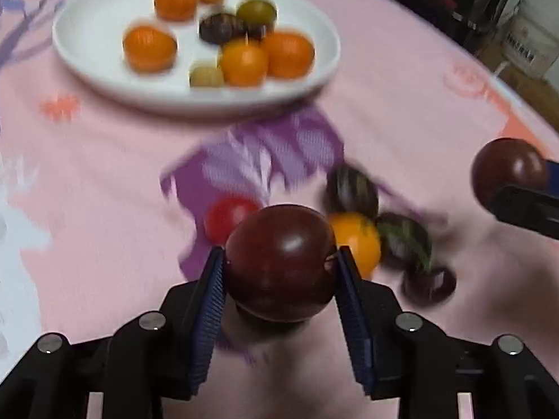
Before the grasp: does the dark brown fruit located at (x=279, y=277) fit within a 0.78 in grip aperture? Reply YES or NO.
NO.
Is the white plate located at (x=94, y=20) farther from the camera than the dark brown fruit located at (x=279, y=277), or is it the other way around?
The white plate.
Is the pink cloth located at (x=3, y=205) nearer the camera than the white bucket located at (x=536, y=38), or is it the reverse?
The pink cloth.
